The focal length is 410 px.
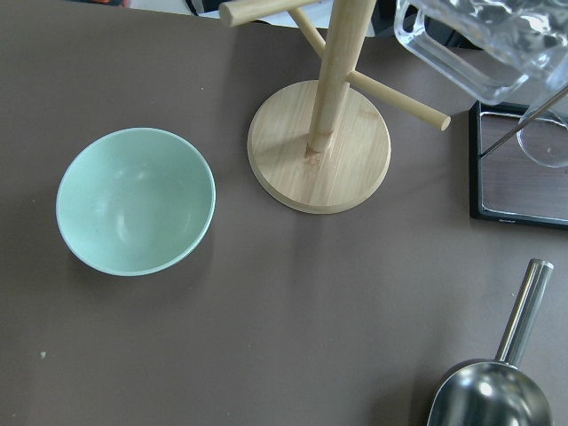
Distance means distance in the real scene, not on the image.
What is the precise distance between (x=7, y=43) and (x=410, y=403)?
1.843 ft

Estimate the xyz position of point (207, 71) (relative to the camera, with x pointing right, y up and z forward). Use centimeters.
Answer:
(-8.7, 15.6, 45.6)

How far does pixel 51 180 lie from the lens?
1.353 ft

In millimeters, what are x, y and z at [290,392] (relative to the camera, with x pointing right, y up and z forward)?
(5, -160, 364)

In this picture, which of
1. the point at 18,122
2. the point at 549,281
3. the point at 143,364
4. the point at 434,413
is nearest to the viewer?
the point at 434,413

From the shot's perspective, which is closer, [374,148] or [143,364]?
[143,364]

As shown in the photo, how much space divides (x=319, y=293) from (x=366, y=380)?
87mm

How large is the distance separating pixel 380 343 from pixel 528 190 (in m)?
0.22

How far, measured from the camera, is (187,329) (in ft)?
1.23

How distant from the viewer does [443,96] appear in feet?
1.51

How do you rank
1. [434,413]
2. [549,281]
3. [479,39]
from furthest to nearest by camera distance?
[549,281]
[434,413]
[479,39]

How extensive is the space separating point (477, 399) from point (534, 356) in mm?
82

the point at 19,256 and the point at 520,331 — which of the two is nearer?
the point at 520,331

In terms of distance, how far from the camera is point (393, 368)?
373 millimetres

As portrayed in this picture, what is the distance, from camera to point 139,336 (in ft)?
1.22

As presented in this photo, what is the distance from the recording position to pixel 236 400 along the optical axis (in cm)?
36.0

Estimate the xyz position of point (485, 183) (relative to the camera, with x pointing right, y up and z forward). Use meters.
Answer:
(0.206, 0.029, 0.423)

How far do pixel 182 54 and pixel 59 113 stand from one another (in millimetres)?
146

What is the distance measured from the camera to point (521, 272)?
40.4 centimetres

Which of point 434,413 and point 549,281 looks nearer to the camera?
point 434,413

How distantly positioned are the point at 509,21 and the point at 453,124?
0.32 meters

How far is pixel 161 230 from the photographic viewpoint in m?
0.40

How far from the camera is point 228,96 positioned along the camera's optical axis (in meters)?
0.45
